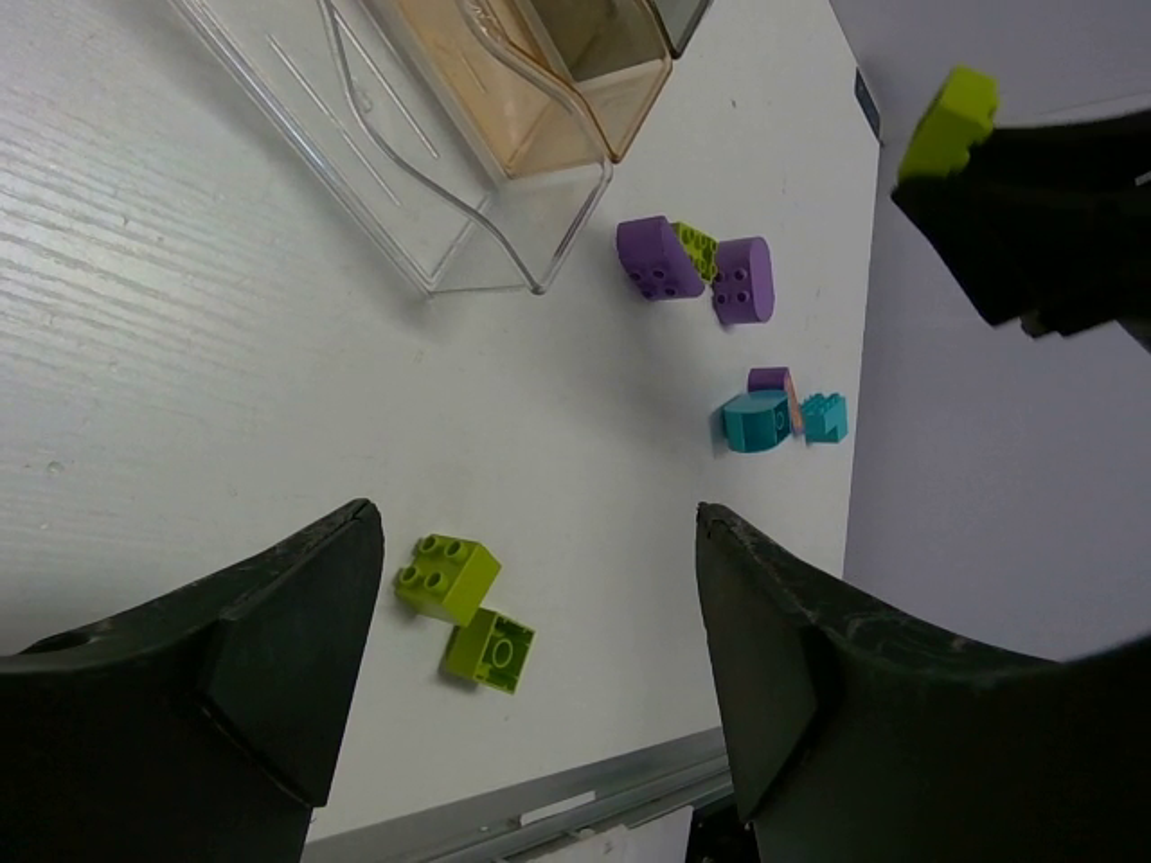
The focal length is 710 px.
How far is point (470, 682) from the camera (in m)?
0.344
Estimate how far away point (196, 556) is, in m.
0.240
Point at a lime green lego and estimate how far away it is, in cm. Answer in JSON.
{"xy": [957, 121], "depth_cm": 28.5}
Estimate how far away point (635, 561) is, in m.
0.457
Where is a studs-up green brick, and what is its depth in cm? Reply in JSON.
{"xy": [450, 576], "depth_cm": 29.7}
